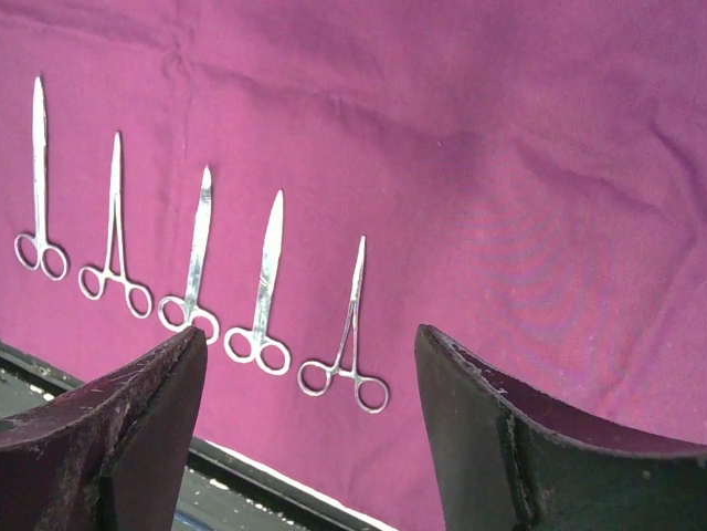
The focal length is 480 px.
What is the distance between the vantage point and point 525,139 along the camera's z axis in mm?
251

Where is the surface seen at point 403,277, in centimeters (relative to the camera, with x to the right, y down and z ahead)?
(3.0, 0.7, 29.6)

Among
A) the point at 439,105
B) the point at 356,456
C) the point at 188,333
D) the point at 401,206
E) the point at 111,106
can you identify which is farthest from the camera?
the point at 356,456

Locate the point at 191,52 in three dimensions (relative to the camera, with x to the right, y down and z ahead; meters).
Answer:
(-0.099, -0.129, 0.284)

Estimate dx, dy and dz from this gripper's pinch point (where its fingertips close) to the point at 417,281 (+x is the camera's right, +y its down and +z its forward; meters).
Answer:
(0.052, -0.012, 0.146)

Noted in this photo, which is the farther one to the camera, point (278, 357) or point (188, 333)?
point (278, 357)

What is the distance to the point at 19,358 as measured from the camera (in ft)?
1.440

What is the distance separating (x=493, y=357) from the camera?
298 mm

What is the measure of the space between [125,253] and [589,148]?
12.34 inches

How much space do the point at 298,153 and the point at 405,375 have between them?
0.159m

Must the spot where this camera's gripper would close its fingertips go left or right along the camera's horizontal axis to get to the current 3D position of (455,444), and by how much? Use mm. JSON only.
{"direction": "right", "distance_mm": 37}

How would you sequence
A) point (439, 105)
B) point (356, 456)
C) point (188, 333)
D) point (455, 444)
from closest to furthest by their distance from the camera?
point (455, 444), point (188, 333), point (439, 105), point (356, 456)

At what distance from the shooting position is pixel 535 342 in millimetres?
287

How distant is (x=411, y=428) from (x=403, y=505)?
0.230 feet

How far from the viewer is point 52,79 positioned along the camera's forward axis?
317 millimetres

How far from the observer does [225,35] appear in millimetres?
274

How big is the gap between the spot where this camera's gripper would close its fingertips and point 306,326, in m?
0.182

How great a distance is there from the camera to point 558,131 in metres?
0.246

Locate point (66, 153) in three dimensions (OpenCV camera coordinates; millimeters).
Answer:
(-210, -82, 335)

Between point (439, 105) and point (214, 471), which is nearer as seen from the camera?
point (439, 105)

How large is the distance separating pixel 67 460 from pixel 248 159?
25.4cm

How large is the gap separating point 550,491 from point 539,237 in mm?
218

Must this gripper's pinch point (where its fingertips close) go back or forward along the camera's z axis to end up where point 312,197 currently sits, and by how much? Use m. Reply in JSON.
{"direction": "forward", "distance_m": 0.146}

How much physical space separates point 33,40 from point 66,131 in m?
0.062

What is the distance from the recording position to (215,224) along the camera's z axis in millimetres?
320

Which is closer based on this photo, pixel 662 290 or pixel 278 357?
pixel 662 290

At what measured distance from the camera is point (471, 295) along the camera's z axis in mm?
288
